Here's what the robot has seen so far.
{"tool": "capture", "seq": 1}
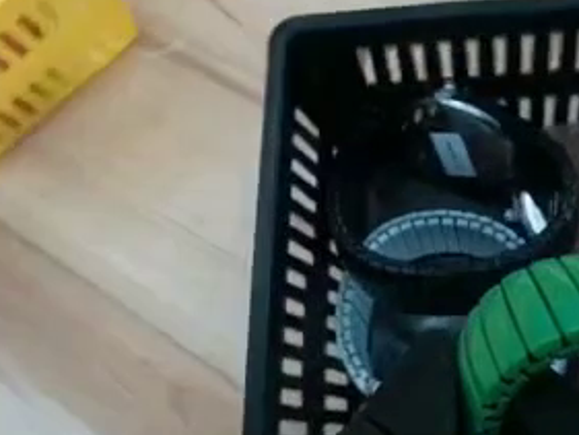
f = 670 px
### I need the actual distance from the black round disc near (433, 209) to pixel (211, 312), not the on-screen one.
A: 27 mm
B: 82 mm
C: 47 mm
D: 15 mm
B

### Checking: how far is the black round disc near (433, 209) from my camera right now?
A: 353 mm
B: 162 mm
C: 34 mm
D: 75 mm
B

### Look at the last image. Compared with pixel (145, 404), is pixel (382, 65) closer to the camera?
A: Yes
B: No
A

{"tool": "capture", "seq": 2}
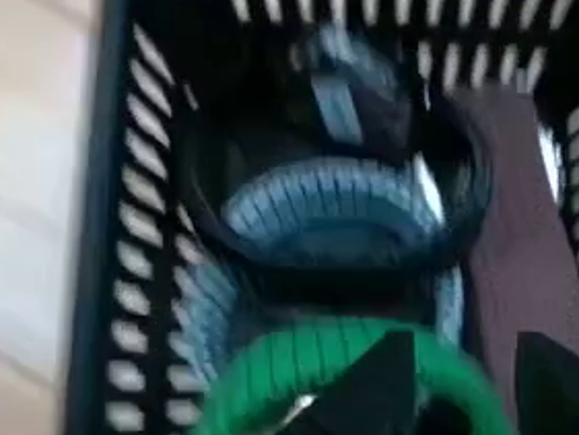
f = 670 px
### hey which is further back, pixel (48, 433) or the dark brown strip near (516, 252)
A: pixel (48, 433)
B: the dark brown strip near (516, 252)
A

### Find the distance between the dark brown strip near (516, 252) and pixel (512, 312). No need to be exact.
13 mm

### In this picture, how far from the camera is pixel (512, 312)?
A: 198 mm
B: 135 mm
B

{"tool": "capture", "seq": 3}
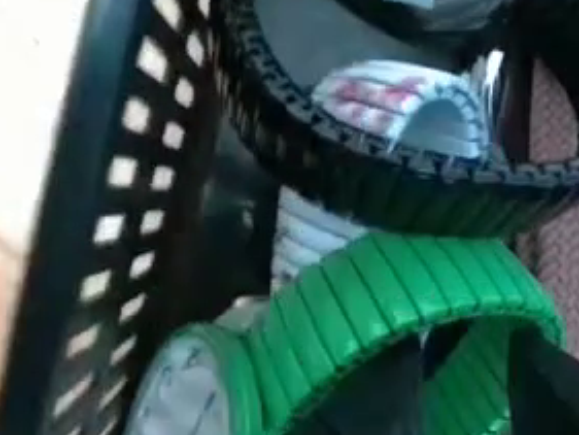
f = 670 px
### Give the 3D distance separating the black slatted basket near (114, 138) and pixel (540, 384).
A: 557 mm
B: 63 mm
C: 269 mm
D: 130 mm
B

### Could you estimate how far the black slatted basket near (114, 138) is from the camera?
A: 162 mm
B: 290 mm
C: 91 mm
C

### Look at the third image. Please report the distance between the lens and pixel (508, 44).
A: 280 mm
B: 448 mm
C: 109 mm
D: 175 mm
C

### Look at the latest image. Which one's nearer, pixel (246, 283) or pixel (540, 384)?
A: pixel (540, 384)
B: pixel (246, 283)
A

